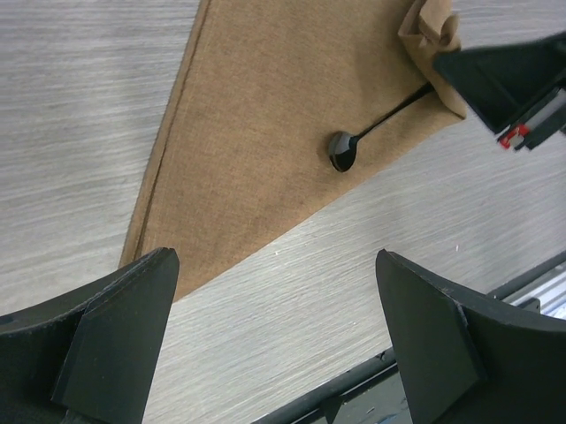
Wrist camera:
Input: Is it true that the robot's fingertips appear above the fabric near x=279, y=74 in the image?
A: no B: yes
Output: A: no
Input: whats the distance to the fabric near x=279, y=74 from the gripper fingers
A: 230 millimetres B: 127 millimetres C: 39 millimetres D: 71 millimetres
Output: A: 230 millimetres
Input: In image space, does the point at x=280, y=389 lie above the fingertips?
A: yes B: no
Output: B: no
